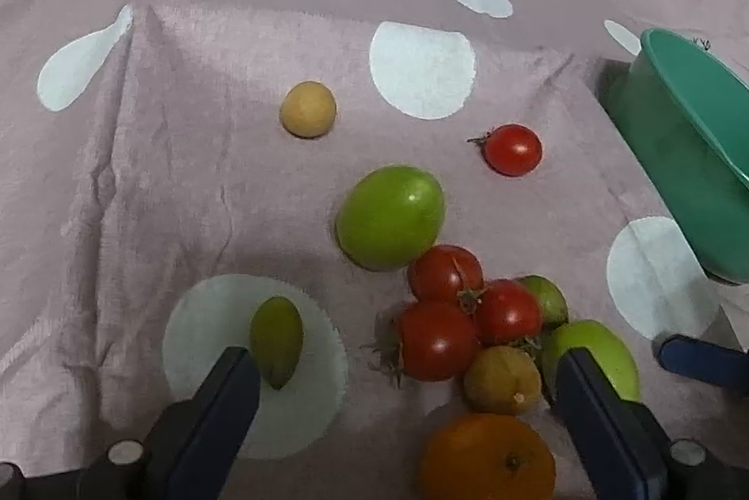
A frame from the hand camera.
**Sweeping your eyes across from the right edge, would the green bowl at pixel column 745, row 195 be seen after or before the midpoint?**
before

**Turn this photo 90° to the right: does the tan fruit at pixel column 503, row 381 end up below or above the green fruit at pixel column 389, row 220?**
below

**In a per-half count of items, which half's total, right or left, does the tan fruit at pixel column 503, row 381 add to?**
right

**If the robot collected items in top-down order as shown in the photo, which of the tomato at pixel column 446, row 270 or the tan fruit at pixel column 503, row 381 would be collected later?**
the tan fruit

